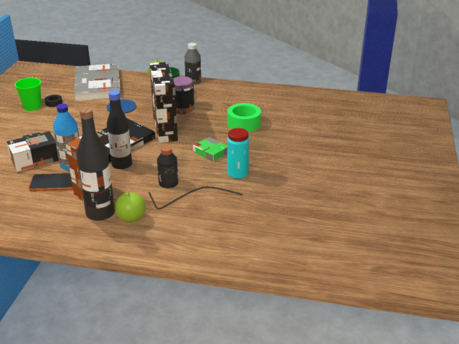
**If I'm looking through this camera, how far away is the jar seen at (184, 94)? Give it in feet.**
6.7

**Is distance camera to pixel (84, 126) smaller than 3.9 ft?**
No.

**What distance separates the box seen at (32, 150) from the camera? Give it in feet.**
5.9

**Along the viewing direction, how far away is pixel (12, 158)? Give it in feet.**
5.9

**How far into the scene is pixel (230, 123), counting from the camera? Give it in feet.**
6.6

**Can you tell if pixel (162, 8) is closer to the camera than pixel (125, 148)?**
No.

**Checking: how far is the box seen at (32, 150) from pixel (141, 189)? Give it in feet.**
1.1

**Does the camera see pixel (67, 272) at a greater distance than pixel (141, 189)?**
Yes.

